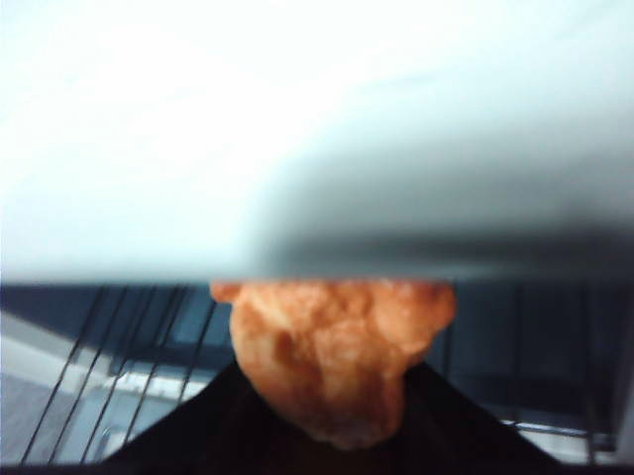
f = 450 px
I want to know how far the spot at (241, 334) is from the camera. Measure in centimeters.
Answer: About 8.1cm.
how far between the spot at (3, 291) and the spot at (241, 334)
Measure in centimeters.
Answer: About 20.2cm.
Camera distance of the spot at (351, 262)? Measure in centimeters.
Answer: About 6.2cm.
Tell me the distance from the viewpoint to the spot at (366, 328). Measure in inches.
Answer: About 3.1in.
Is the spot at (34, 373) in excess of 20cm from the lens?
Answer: Yes.
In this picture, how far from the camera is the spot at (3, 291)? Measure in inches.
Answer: About 8.7in.
